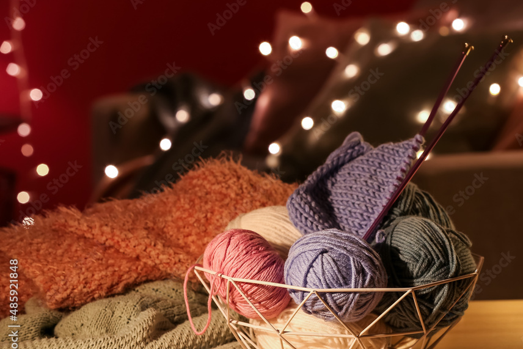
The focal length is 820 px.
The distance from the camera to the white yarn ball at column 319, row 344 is 0.79 meters.
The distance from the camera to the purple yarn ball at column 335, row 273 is 0.73 meters.
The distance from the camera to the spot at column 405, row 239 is 0.78 meters.
